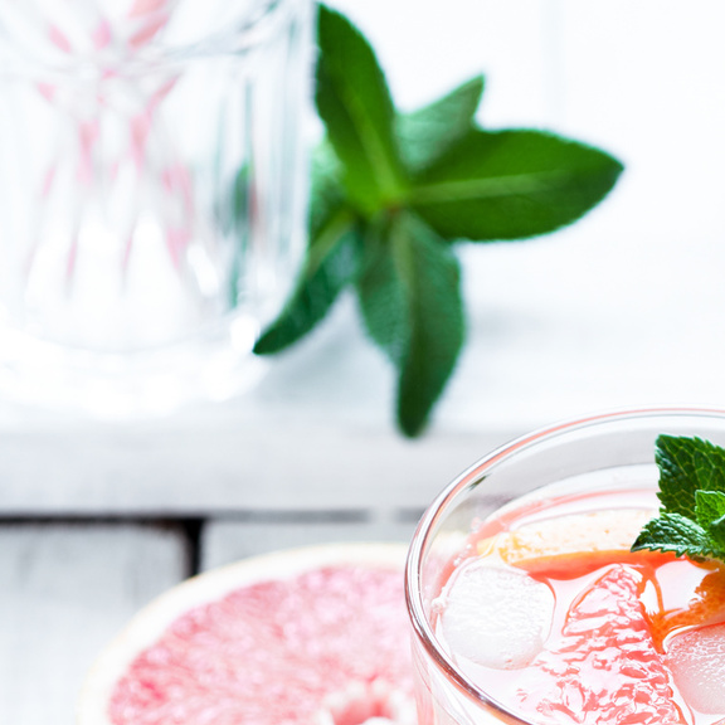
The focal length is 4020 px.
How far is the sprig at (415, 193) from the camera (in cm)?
82.7
